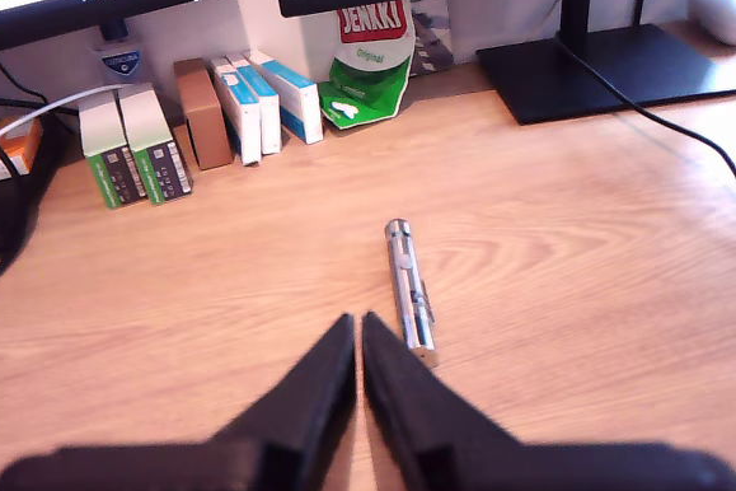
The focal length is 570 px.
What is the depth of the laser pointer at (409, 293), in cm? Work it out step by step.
Actual size ~ 1.7 cm
Endpoints: (395, 297), (426, 289)
Size in pixels = sqrt((426 - 395)**2 + (297 - 289)**2) = 32 px
Depth = focal length * actual size / size in pixels = 570 * 1.7 / 32 = 30.3 cm
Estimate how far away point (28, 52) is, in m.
0.546
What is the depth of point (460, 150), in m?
0.457
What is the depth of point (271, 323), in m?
0.319
